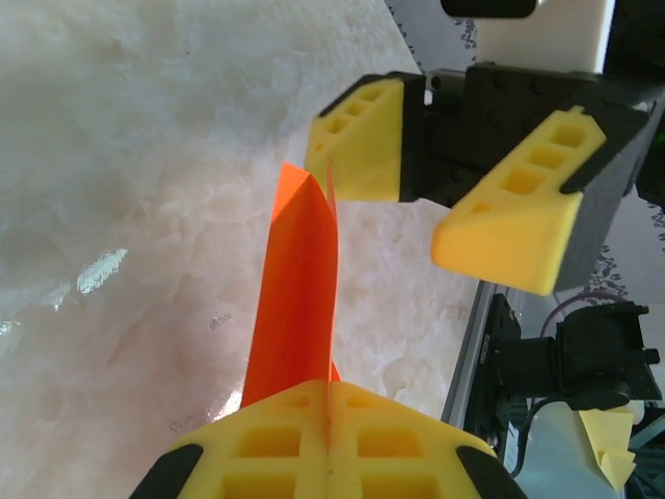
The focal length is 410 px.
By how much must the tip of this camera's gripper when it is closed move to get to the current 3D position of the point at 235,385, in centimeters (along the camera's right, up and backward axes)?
(-4.9, -3.7, -12.5)

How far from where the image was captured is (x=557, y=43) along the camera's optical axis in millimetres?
135

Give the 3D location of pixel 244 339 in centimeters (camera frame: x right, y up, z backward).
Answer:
(-4.6, -4.9, -23.0)

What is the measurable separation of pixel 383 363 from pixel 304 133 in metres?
0.19

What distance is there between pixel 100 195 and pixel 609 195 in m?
0.20

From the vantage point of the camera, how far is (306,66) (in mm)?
337

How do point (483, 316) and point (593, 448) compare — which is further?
point (593, 448)

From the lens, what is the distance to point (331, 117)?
159 millimetres

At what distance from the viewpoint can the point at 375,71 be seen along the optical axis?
427 mm

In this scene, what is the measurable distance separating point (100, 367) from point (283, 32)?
0.28 meters

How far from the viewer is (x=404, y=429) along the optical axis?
0.233 feet

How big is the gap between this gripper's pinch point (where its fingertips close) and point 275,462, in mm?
35

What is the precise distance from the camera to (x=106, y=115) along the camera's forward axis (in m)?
0.20

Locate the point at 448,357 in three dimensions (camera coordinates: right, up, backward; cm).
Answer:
(12.0, -10.2, -39.9)

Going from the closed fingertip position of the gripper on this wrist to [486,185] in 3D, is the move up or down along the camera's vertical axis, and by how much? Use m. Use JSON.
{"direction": "up", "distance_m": 0.052}

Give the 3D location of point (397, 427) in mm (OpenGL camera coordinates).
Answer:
(13, -31, -71)

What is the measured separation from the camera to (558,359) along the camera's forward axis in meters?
0.39

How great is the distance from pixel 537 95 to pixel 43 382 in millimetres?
209

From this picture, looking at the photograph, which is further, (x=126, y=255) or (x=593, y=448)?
(x=593, y=448)

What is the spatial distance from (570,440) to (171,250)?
67.7 cm

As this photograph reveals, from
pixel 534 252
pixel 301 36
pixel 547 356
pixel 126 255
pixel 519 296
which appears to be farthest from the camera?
pixel 519 296

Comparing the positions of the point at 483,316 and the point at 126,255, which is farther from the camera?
the point at 483,316

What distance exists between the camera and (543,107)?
136 millimetres

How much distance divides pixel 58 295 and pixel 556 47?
209 millimetres

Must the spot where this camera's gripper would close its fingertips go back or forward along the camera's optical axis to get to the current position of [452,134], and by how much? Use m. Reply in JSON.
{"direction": "forward", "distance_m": 0.075}

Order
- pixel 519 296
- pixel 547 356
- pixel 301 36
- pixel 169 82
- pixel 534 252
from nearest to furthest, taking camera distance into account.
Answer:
pixel 534 252, pixel 169 82, pixel 301 36, pixel 547 356, pixel 519 296

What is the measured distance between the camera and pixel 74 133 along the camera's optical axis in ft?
0.61
